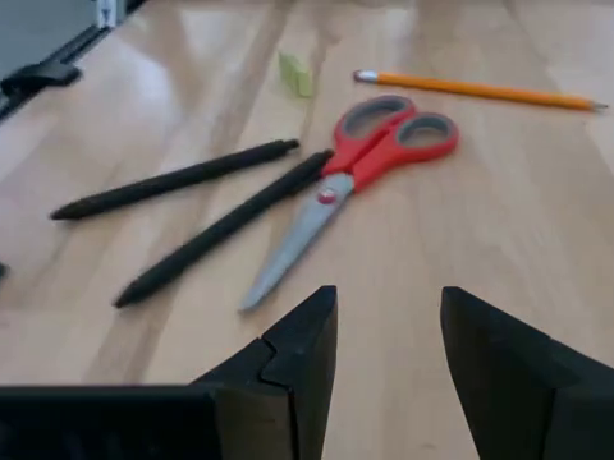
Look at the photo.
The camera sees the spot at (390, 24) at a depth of 41 cm.
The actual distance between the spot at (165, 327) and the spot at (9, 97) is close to 30 cm.
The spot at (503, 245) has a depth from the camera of 20 cm.
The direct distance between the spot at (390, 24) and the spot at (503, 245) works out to 30 cm.
